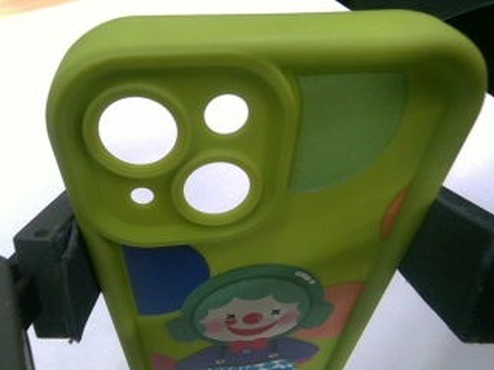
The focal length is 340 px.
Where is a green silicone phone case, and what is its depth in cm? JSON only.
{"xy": [244, 281], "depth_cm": 7.8}
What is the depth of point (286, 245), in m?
0.072
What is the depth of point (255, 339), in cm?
9.6
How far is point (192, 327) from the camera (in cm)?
9.0
